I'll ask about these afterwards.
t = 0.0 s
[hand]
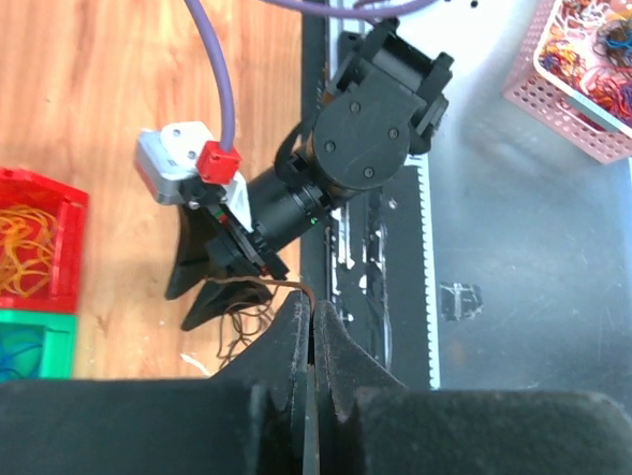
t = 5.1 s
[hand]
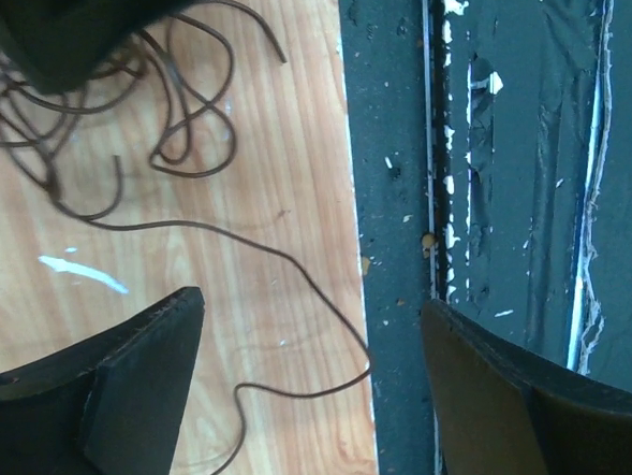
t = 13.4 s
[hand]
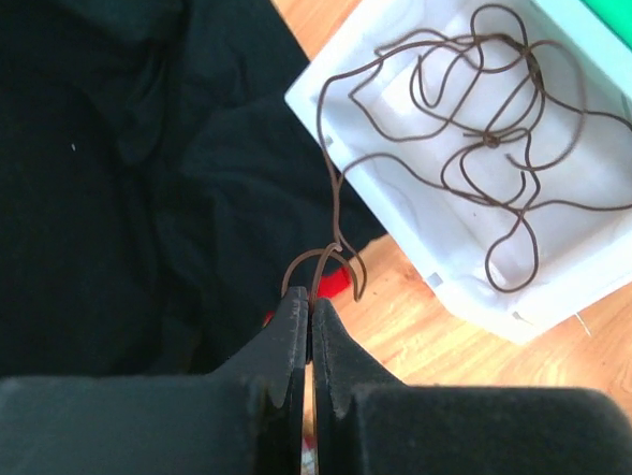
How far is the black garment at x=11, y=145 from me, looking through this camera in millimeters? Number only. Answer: 277
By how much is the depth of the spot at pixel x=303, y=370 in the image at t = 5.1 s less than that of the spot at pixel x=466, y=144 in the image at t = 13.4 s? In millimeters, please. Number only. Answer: 62
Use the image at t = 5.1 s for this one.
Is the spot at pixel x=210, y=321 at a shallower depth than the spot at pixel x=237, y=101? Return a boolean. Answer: false
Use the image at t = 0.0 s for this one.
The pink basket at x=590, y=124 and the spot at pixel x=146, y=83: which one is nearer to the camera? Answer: spot at pixel x=146, y=83
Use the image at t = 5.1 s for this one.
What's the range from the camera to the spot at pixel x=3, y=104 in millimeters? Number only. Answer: 157
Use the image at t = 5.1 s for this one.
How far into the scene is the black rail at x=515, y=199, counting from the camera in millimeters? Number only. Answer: 201
